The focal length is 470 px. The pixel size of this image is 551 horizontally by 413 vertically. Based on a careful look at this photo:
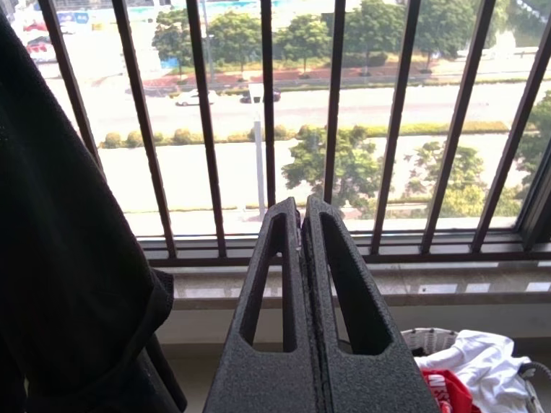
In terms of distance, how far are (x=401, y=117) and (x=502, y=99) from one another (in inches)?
7.76

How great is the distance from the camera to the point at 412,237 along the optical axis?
119.0 cm

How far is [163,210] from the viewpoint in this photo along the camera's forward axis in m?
1.07

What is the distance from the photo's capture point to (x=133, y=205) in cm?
111.7

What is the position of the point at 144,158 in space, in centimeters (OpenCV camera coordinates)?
(-28.9, -10.5, 102.9)

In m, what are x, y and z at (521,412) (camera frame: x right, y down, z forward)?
(0.437, 0.368, 0.831)

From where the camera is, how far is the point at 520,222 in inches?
47.36

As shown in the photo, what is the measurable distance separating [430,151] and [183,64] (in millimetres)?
543

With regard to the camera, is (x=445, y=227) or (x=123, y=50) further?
(x=445, y=227)

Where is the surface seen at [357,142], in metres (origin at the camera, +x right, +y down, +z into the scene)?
(0.169, -0.134, 1.011)

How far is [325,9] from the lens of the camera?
2.728 feet

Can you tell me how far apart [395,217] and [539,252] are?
14.37 inches

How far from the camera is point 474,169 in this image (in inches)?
42.19

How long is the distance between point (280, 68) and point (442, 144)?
15.18 inches

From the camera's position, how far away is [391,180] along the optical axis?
3.533 feet

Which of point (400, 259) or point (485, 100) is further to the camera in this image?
point (400, 259)

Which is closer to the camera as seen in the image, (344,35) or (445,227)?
(344,35)

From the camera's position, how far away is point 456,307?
1167 mm

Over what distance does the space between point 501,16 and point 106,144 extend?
0.80 metres

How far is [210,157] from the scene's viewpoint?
3.248ft

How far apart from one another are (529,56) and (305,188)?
0.50 meters
